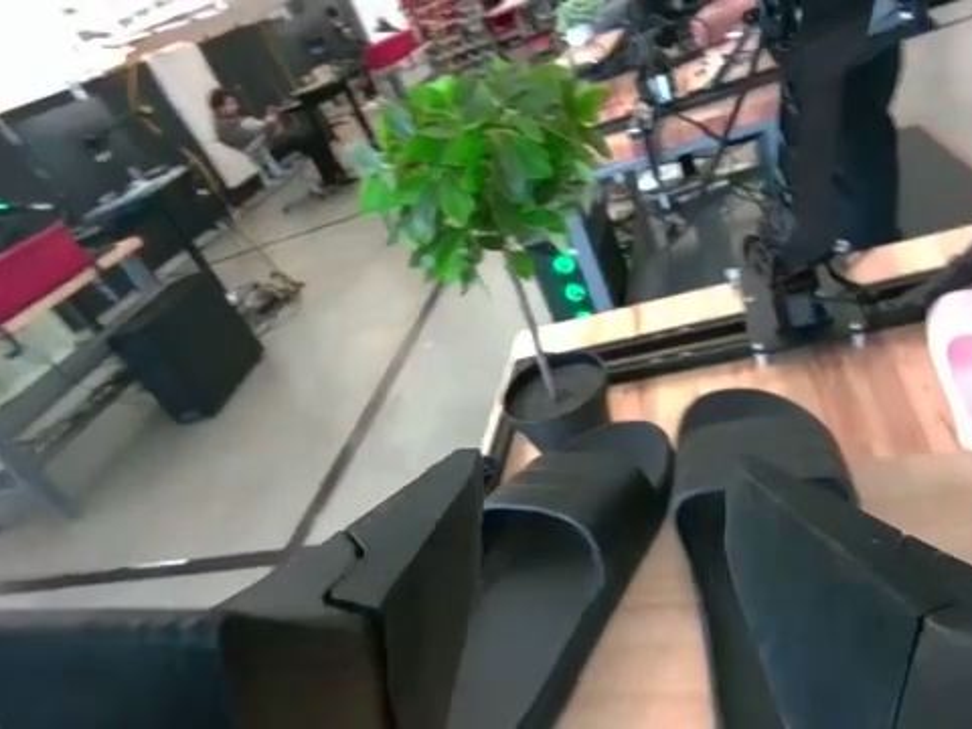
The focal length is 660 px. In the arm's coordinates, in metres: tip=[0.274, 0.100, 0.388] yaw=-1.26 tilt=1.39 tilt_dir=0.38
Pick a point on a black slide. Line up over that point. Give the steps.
Black slide: at (574, 517)
Spot straight below the gripper: below the picture
Offset right in the picture ≈ -0.069 m
Offset up in the picture ≈ 0.191 m
Picture right, in the arm's axes = (cos(yaw), sin(yaw)) = (cos(-1.26), sin(-1.26)) = (0.306, -0.952)
Picture up, in the arm's axes = (-sin(yaw), cos(yaw)) = (0.952, 0.306)
Move = offset right * picture right + offset up * picture up = -0.069 * (0.306, -0.952) + 0.191 * (0.952, 0.306) = (0.161, 0.124) m
New position = tip + move = (0.274, 0.100) + (0.161, 0.124) = (0.435, 0.224) m
Distance to move = sqrt(0.161^2 + 0.124^2) = 0.203 m
Lined up already (within 0.02 m)? 0.203 >= 0.02, so no
